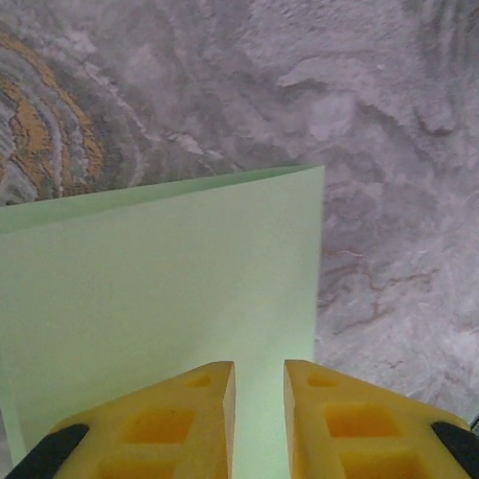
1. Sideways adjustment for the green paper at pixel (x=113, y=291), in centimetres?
left by 3.5 centimetres
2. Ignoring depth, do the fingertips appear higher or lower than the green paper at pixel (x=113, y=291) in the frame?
lower
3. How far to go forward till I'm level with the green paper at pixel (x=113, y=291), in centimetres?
1.3 centimetres
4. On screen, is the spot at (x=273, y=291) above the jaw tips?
yes
